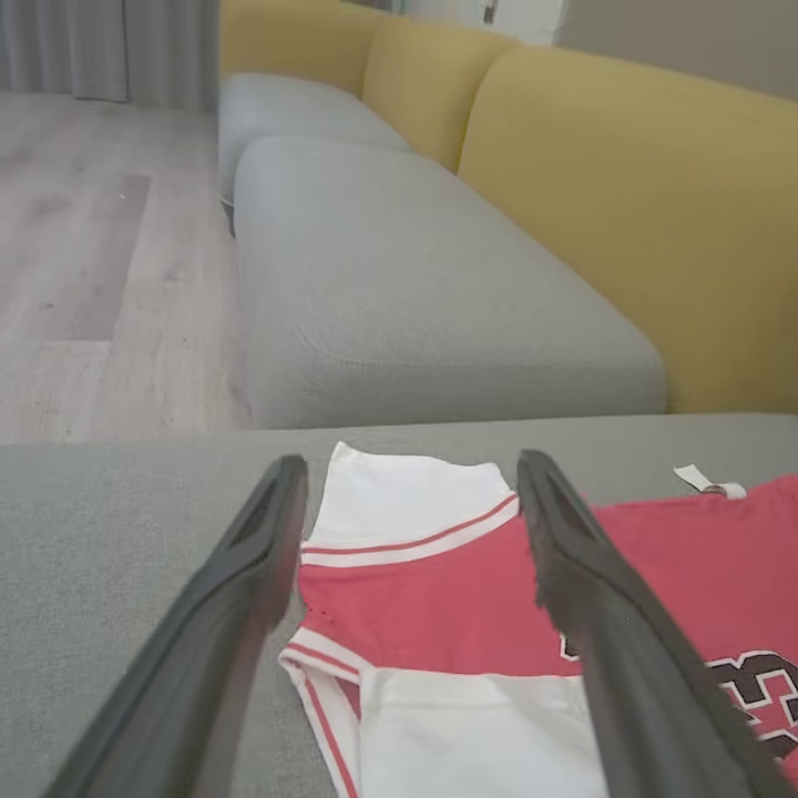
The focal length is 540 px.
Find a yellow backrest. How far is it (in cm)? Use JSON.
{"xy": [767, 223], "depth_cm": 70.5}
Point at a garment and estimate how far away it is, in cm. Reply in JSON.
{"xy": [427, 657], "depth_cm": 29.4}
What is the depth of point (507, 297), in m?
0.793
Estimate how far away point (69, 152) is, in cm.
212.4
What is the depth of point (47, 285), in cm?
127.4
